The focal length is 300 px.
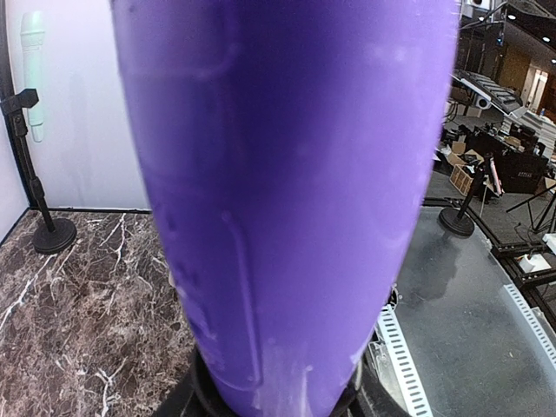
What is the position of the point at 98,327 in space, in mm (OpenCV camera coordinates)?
(-274, 188, 395)

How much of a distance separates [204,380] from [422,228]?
0.745m

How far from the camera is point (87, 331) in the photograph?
15.14 inches

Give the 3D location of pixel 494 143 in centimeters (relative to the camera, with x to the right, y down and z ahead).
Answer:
(261.4, -77.0, 274.7)

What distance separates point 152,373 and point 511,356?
0.619 m

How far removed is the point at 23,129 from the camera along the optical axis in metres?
0.392

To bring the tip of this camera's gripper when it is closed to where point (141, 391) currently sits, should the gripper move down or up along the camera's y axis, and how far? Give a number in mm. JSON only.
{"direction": "down", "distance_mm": 193}

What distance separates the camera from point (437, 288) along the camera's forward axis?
52.6 cm

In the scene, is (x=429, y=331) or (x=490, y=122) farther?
(x=490, y=122)

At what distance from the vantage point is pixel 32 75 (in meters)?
0.351

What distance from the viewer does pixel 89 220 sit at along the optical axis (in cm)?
60.0

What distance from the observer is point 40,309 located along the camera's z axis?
392 mm

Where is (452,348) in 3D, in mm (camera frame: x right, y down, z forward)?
(312, 239, 410)

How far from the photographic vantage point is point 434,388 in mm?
352

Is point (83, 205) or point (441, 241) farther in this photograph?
point (83, 205)

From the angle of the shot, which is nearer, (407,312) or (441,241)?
(407,312)

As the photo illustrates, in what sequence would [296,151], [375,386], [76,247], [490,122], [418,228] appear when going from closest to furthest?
[296,151]
[375,386]
[76,247]
[418,228]
[490,122]

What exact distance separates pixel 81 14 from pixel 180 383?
68.8cm

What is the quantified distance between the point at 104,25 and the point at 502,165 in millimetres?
3572

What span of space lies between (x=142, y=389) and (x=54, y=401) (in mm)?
138

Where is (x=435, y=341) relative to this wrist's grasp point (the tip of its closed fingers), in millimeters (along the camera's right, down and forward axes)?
(280, 172, 332)

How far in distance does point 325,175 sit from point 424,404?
464 mm

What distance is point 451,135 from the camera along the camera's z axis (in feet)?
11.446

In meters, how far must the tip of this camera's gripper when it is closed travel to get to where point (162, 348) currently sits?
0.371

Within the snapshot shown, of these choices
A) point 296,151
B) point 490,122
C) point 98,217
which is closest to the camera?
point 296,151

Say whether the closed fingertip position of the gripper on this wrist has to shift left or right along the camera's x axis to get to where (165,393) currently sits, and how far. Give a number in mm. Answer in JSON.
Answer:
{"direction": "left", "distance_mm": 30}

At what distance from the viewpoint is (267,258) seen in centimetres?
4.5
